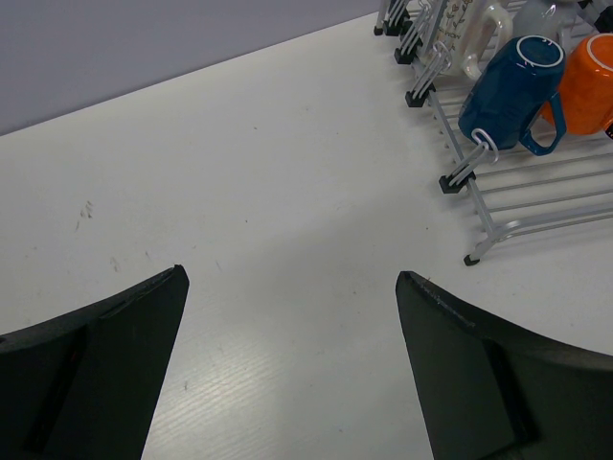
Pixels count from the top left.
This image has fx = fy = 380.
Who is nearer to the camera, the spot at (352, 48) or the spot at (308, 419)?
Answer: spot at (308, 419)
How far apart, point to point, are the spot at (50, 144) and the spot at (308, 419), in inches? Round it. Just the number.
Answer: 19
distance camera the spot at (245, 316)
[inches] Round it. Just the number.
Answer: 16
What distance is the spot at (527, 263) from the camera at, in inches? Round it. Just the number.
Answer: 18
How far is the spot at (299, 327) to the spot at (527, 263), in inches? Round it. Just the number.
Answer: 11
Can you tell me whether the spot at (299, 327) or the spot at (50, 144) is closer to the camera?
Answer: spot at (299, 327)
